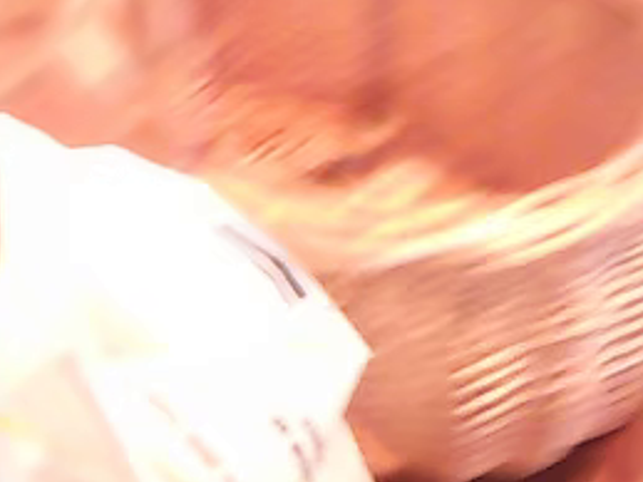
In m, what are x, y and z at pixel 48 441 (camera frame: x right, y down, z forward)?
(-0.028, 0.020, 0.113)

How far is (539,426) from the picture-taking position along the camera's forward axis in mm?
336

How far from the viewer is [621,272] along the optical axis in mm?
310

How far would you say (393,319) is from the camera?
30.4 cm

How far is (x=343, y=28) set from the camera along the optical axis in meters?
0.44

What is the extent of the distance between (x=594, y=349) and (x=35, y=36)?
13.34 inches

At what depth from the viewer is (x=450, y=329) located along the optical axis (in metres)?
0.30

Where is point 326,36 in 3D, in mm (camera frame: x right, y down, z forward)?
(2, -81, 448)

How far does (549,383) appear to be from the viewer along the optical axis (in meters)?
0.32

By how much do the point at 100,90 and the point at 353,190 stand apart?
0.15 meters

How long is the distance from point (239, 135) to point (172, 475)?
1.220ft

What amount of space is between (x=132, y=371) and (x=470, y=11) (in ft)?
1.09

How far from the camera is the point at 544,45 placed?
403mm

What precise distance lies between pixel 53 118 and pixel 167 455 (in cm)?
42.3

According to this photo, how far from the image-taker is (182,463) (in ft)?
0.33

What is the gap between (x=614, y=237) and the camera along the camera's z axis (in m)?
0.30

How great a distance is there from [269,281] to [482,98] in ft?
1.04

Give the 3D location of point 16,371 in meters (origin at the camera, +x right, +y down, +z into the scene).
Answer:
(-0.032, 0.014, 0.116)
